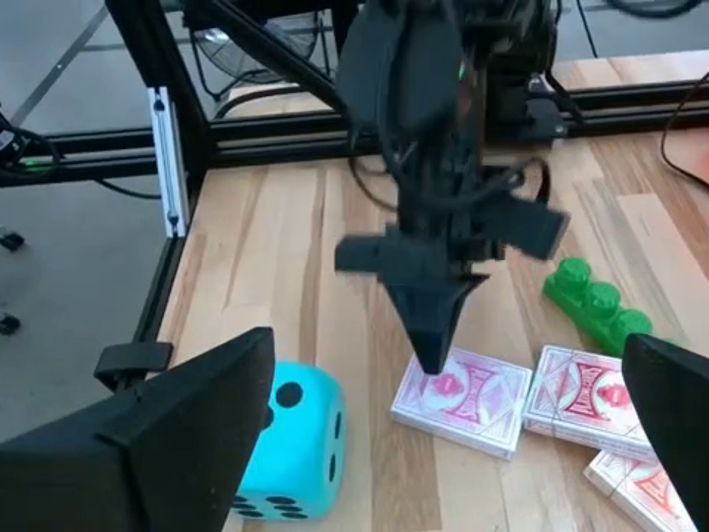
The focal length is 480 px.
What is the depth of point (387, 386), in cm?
38.1
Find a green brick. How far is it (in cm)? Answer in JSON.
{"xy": [585, 296], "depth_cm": 38.9}
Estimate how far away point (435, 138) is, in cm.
28.9
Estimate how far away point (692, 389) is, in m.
0.09
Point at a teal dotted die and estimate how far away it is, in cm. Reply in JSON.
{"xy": [290, 486], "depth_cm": 27.2}
